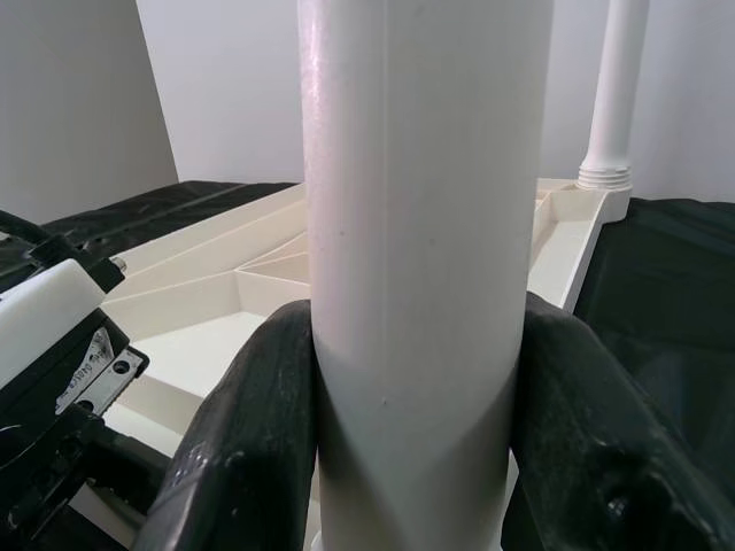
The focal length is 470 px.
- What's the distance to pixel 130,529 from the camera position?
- Somewhere near 16.9 centimeters.
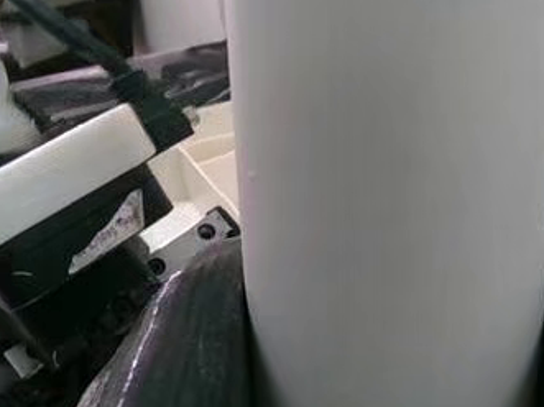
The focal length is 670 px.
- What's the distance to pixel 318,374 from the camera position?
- Somewhere near 6.7 centimeters.
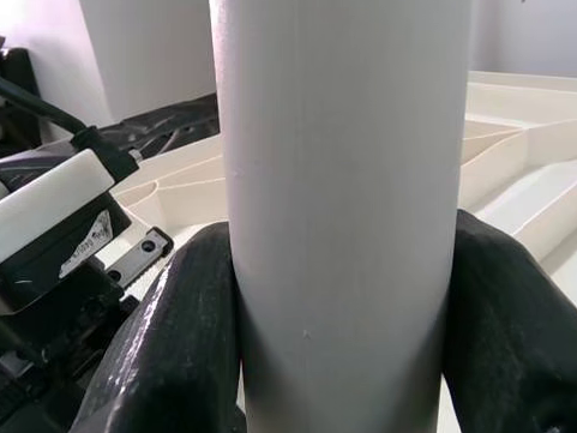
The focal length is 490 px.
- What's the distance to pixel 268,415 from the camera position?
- Somewhere near 7.7 centimeters.
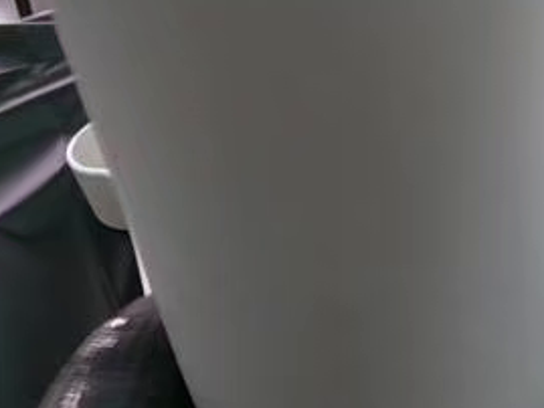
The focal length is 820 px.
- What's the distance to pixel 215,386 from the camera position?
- Somewhere near 6.4 centimeters.
